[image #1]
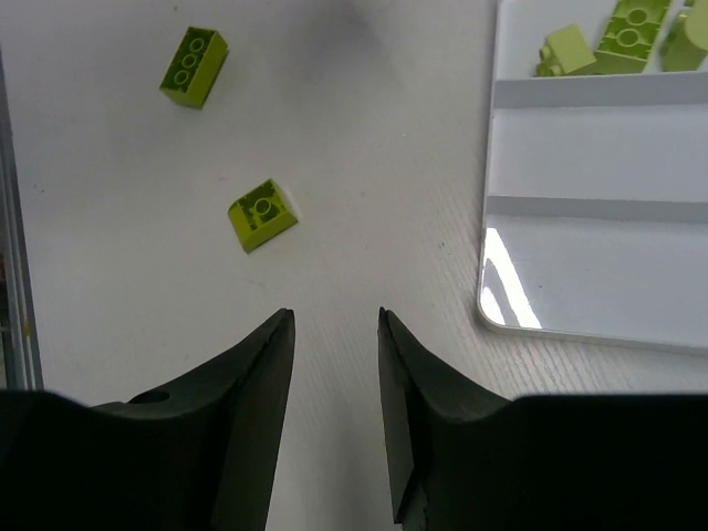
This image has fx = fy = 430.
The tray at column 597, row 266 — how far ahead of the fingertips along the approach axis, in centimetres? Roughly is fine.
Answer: ~9 cm
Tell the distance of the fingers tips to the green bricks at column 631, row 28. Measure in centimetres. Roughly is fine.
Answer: ~28 cm
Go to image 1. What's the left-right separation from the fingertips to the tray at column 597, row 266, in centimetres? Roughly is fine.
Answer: 16 cm right
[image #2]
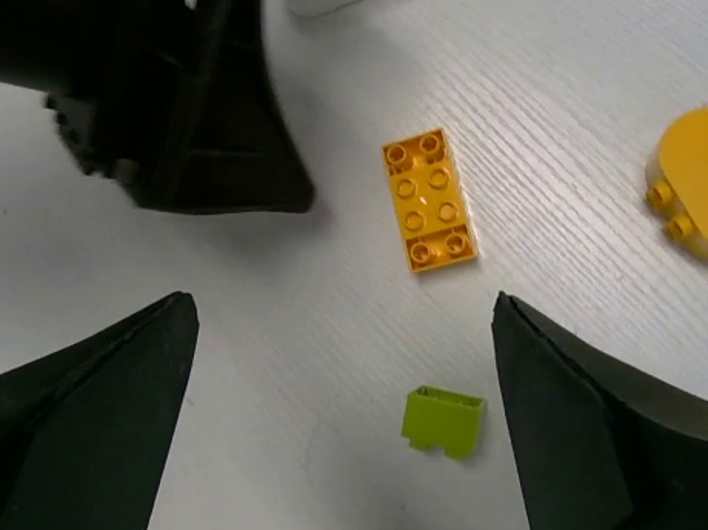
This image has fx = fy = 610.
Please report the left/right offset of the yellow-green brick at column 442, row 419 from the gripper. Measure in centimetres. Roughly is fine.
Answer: 4 cm right
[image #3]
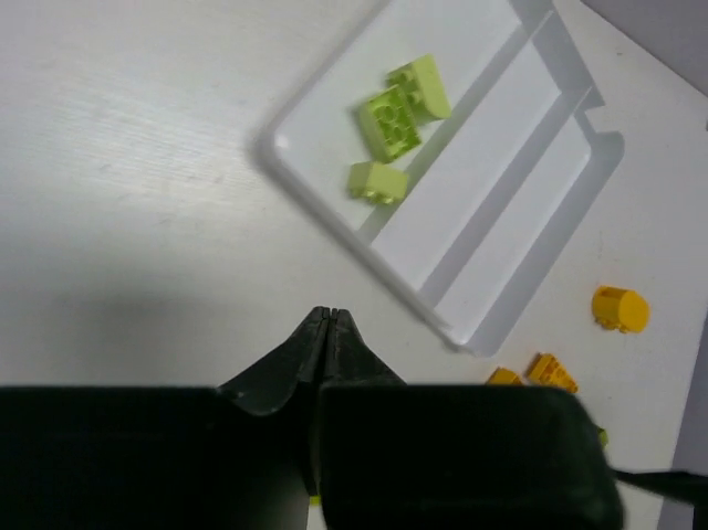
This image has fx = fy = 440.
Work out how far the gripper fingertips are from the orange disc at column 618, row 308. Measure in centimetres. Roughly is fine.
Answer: ~43 cm
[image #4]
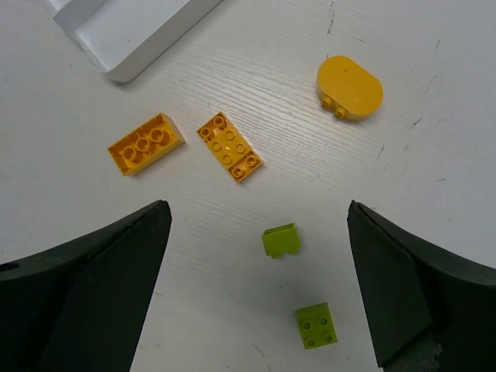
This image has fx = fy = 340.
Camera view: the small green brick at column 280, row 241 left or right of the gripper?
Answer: right
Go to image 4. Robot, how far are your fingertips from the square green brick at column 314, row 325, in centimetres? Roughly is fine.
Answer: ~21 cm
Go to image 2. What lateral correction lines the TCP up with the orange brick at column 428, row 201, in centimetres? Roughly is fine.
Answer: 3 cm right
